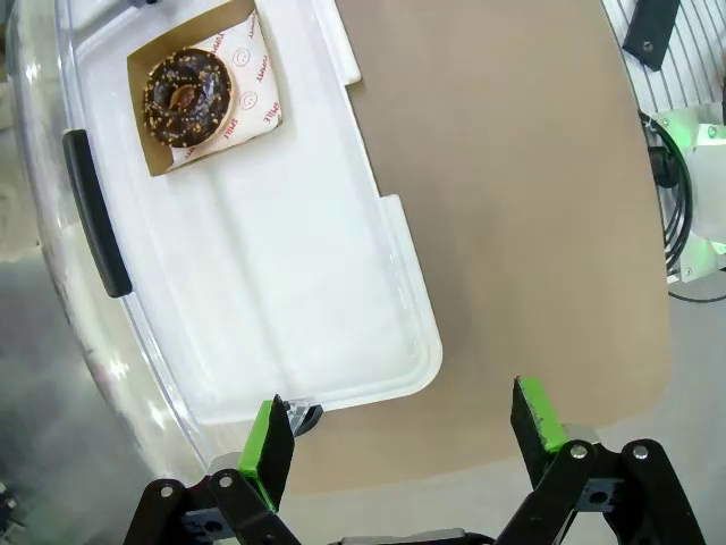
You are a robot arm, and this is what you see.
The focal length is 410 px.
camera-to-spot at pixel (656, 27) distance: 36.9 centimeters
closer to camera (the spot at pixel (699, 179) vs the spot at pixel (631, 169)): the spot at pixel (631, 169)
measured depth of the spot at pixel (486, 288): 36.5 centimeters
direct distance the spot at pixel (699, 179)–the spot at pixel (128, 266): 69.3 centimeters
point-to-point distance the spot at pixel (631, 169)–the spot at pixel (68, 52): 61.0 centimeters
